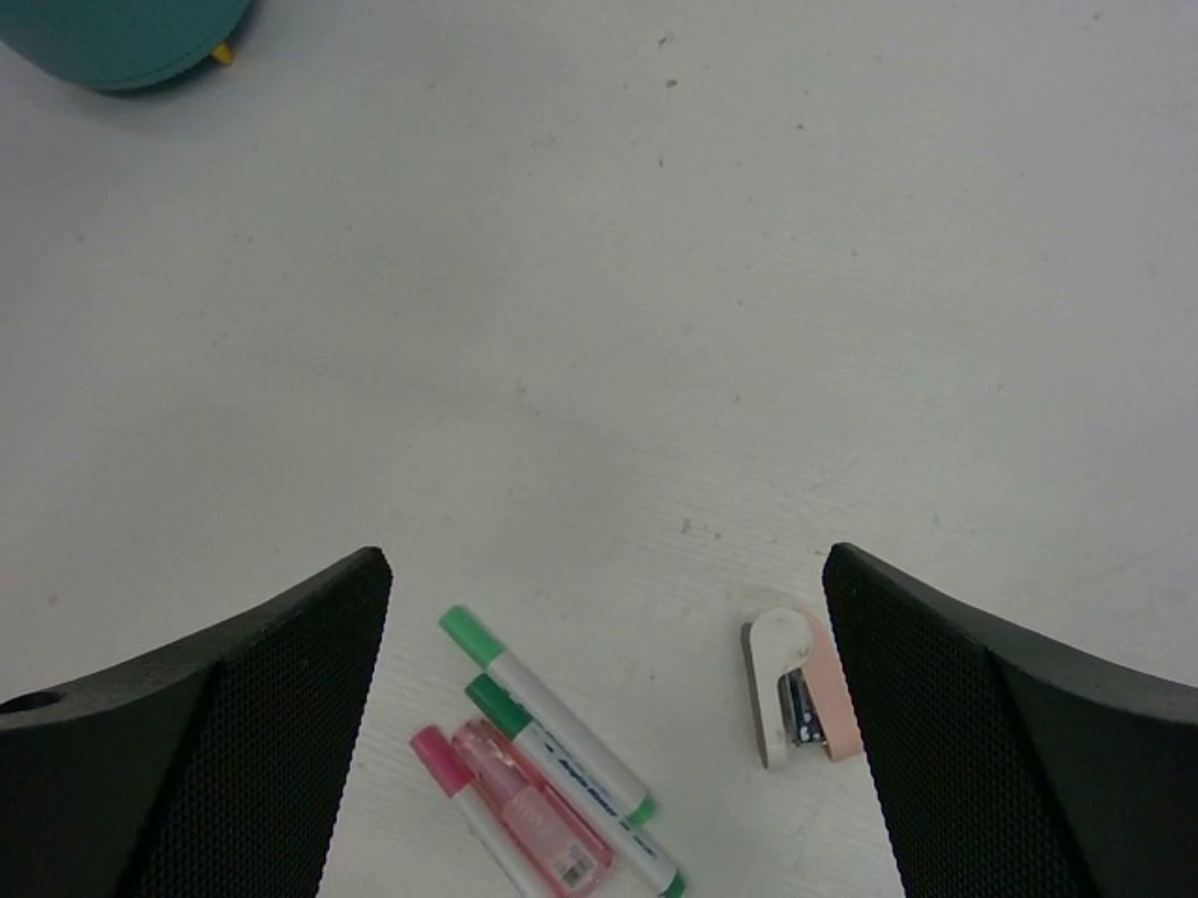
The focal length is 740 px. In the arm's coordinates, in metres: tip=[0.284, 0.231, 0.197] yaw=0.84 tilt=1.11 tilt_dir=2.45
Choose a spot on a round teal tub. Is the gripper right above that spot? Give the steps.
Round teal tub: at (105, 45)
Where the gripper would land: (649, 596)
Error right in the image ≈ -0.264 m
Error up in the image ≈ 0.269 m
Image right, in the arm's axes = (cos(yaw), sin(yaw)) = (cos(0.84), sin(0.84)) = (0.667, 0.745)
Image up, in the arm's axes = (-sin(yaw), cos(yaw)) = (-0.745, 0.667)
Move = error right × image right + error up × image up = -0.264 × (0.667, 0.745) + 0.269 × (-0.745, 0.667) = (-0.376, -0.017) m
Goal = tip + move = (0.284, 0.231) + (-0.376, -0.017) = (-0.092, 0.214) m
Length of the move = √((-0.376)² + (-0.017)²) = 0.376 m
Lined up (within 0.02 m)? 0.376 ≥ 0.02, so no
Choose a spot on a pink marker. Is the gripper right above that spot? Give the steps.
Pink marker: at (568, 852)
Where the gripper would land: (649, 596)
Error right in the image ≈ -0.035 m
Error up in the image ≈ -0.105 m
Image right, in the arm's axes = (cos(yaw), sin(yaw)) = (cos(0.84), sin(0.84)) = (0.667, 0.745)
Image up, in the arm's axes = (-sin(yaw), cos(yaw)) = (-0.745, 0.667)
Move = error right × image right + error up × image up = -0.035 × (0.667, 0.745) + (-0.105) × (-0.745, 0.667) = (0.055, -0.096) m
Goal = tip + move = (0.284, 0.231) + (0.055, -0.096) = (0.339, 0.135) m
Length of the move = √(0.055² + (-0.096)²) = 0.111 m
Lined up (within 0.02 m)? 0.111 ≥ 0.02, so no
